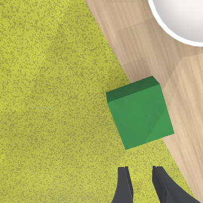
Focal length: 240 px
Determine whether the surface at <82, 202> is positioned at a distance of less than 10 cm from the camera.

No.

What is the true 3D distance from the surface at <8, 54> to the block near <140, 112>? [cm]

About 11.8 cm.

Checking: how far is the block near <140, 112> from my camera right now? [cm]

About 19.2 cm.

